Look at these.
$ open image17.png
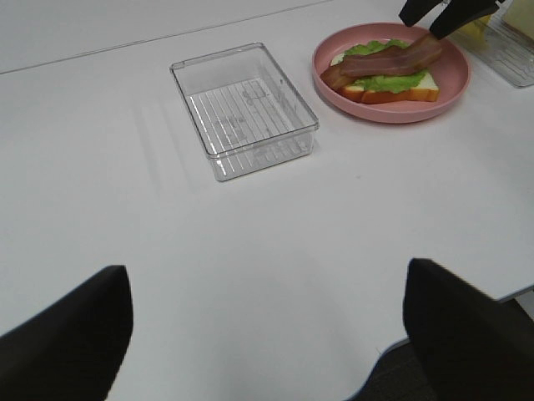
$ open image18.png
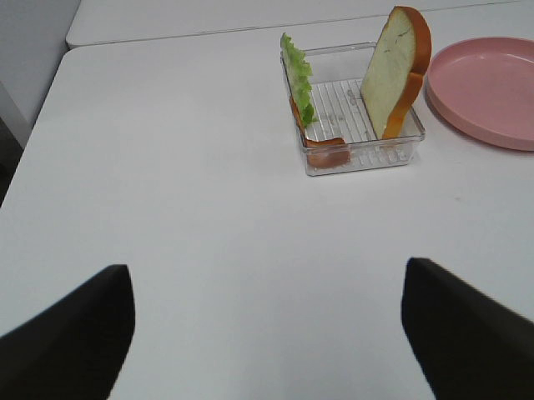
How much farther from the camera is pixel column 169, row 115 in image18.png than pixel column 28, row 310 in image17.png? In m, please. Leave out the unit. 0.176
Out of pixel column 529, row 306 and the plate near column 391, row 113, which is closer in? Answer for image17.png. pixel column 529, row 306
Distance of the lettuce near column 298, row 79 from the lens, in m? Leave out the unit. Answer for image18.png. 0.479
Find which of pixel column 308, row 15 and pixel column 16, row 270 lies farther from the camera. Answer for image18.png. pixel column 308, row 15
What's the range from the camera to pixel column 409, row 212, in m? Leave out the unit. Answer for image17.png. 0.439
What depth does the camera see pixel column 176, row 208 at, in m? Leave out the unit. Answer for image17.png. 0.452
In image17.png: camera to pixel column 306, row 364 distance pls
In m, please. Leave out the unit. 0.341
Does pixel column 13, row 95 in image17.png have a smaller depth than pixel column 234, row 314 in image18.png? nope
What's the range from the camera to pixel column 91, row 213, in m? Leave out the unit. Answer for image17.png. 0.452
